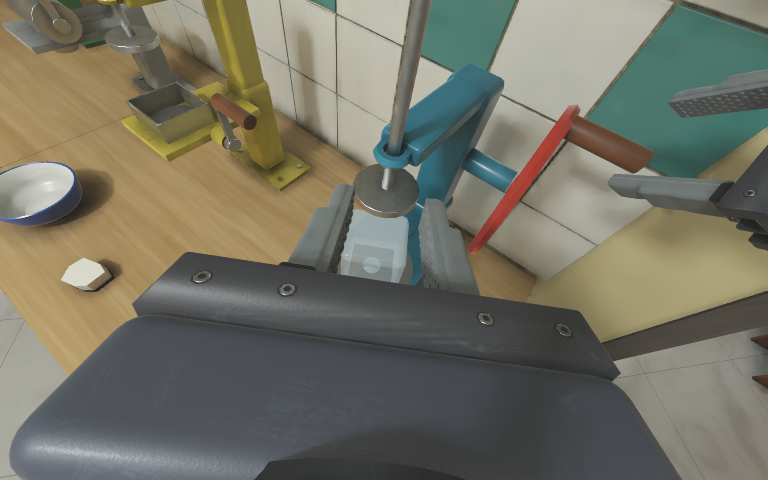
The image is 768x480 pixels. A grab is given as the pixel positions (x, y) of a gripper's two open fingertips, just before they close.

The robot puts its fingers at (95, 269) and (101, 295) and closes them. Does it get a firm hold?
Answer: No

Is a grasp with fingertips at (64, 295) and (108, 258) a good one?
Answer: Yes

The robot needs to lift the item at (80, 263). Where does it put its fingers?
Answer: [[72, 293], [109, 262]]

